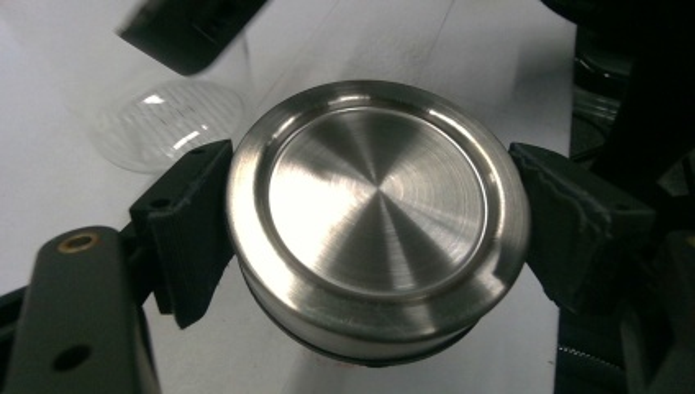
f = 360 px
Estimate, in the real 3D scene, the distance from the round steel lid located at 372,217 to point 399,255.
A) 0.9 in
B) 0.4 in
B) 0.4 in
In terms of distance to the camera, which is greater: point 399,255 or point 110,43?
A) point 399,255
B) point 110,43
B) point 110,43
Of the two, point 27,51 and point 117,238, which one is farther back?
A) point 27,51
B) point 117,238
A) point 27,51
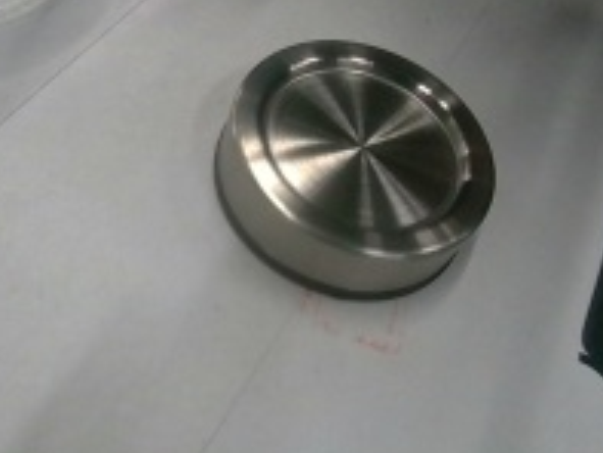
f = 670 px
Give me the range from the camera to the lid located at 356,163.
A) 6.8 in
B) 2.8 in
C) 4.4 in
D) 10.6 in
A) 6.8 in
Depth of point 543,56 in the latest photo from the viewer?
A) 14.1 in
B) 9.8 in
B) 9.8 in
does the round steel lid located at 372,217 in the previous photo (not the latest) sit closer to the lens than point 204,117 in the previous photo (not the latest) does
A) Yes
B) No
A) Yes
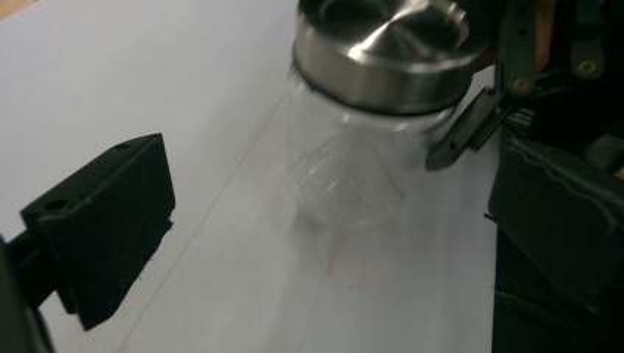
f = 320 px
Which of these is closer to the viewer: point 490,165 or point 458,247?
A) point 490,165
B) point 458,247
B) point 458,247
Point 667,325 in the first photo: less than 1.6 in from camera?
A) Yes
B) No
B) No
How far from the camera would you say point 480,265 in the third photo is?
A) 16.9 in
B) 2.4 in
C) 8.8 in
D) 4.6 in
C) 8.8 in
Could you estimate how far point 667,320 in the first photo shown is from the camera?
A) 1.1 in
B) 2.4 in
B) 2.4 in
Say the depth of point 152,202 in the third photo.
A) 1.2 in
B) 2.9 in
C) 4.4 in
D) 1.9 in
B) 2.9 in
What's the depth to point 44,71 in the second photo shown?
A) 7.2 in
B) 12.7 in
A) 7.2 in
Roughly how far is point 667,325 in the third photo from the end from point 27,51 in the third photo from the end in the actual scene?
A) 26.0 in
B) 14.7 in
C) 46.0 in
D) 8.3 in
B) 14.7 in
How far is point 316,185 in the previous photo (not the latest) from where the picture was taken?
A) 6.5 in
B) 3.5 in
A) 6.5 in
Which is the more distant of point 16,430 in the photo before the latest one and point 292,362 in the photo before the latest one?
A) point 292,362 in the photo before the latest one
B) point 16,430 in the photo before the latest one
A) point 292,362 in the photo before the latest one
